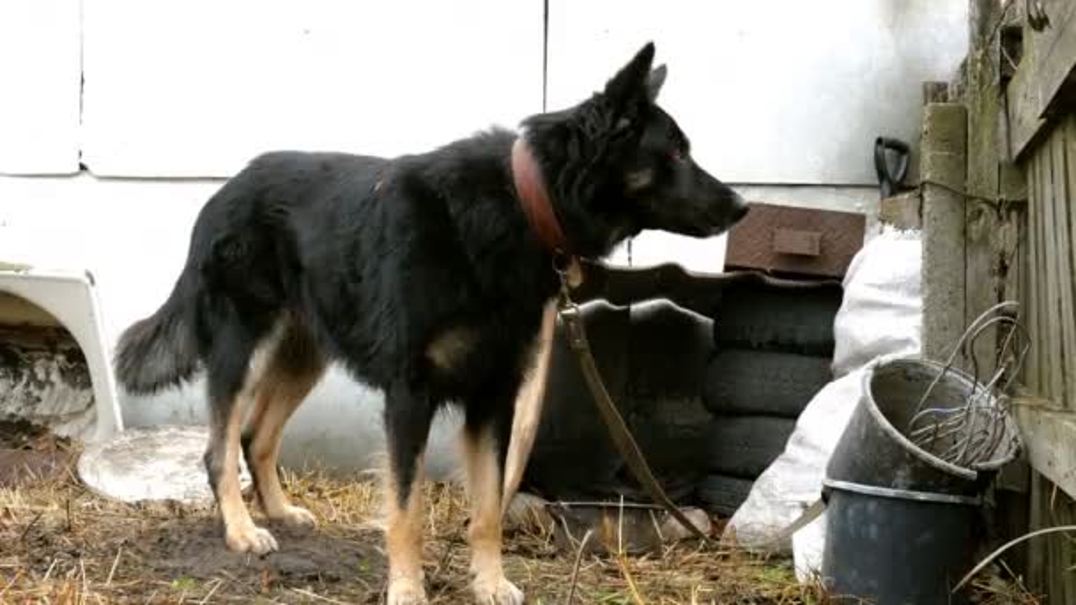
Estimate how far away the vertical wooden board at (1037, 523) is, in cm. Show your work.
Edge pixels: (1041, 475), (1036, 592)
Physical span ≈ 33.6 cm
Span in pixels = √((1041 − 1036)² + (592 − 475)²) = 117 px
Focal length ≈ 1220 px
Distance = focal length × physical span / span in pixels = 1220 × 33.6 / 117 = 350.4 cm
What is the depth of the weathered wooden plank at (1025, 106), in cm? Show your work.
Edge pixels: (1023, 37), (1028, 145)
Physical span ≈ 30.4 cm
Span in pixels = √((1028 − 1023)² + (145 − 37)²) = 108 px
Distance = focal length × physical span / span in pixels = 1220 × 30.4 / 108 = 343.4 cm
